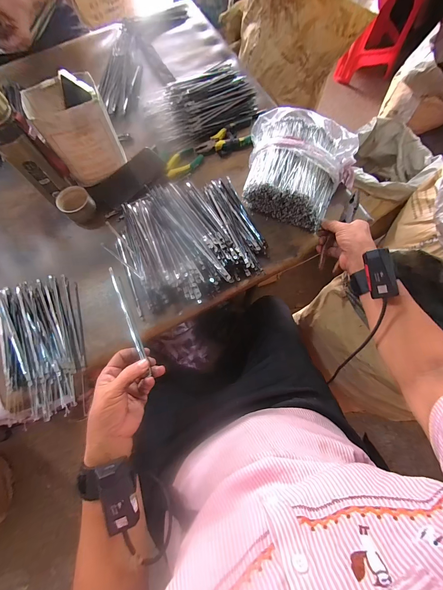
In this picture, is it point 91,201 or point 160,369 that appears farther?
point 91,201

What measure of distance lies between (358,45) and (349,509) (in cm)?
212.6

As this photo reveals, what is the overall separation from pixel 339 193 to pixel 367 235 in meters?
0.197

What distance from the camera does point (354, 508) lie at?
0.681 ft

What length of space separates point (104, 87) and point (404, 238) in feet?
2.963

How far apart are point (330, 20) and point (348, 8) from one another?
0.052 m

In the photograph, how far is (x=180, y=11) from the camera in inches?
29.11

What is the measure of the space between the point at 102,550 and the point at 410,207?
97.6 centimetres

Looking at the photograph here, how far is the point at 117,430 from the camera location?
1.030 ft

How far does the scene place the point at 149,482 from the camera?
417 millimetres

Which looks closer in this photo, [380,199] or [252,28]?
[380,199]

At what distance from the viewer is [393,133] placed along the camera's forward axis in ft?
2.956

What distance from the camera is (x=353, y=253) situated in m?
0.410

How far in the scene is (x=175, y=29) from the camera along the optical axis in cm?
72.0

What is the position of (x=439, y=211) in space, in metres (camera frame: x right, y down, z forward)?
(0.534, -0.204, 0.611)

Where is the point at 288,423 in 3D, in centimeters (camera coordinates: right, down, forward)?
(10.4, 20.0, 38.7)

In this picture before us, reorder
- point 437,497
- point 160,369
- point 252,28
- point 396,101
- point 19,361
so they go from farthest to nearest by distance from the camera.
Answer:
point 396,101 > point 252,28 > point 19,361 > point 160,369 > point 437,497

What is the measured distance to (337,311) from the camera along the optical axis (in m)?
0.634

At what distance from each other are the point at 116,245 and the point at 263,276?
1.005ft

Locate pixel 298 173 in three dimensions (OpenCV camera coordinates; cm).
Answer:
(14.2, -22.5, 46.3)

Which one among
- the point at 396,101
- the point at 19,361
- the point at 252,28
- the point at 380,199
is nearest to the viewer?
the point at 19,361

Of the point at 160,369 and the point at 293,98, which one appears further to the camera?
the point at 293,98

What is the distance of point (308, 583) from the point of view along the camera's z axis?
6.92 inches
